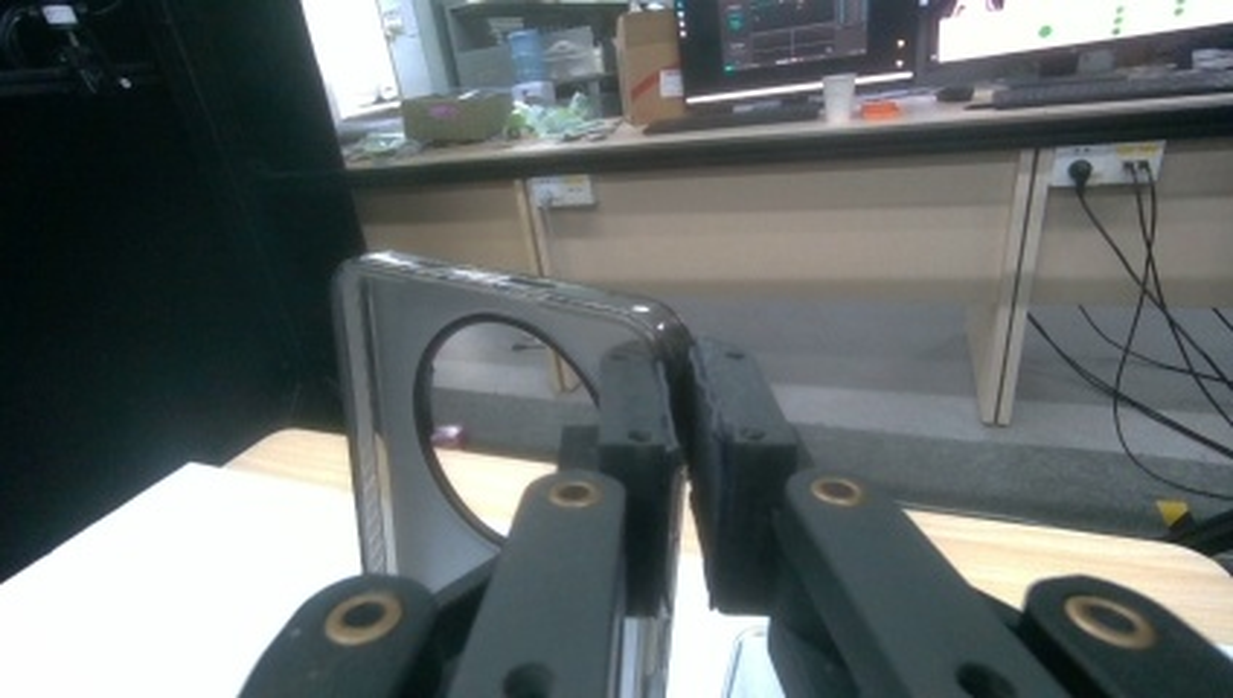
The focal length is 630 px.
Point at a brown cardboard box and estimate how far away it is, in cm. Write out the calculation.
Position in the image: (647, 65)
Endpoints: (617, 71), (678, 65)
Size in the image = sqrt((678 - 617)^2 + (71 - 65)^2) = 61 px
Actual size: about 16.9 cm
Distance from the camera = focal length * actual size / size in the image = 630 * 16.9 / 61 = 174.5 cm
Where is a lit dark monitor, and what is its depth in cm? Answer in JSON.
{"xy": [792, 45], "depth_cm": 160.8}
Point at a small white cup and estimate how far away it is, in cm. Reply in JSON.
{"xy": [838, 97], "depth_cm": 137.8}
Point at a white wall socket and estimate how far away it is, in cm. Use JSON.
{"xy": [1109, 164], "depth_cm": 121.5}
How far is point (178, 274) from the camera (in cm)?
130.9
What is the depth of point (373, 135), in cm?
196.9
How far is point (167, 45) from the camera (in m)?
1.201
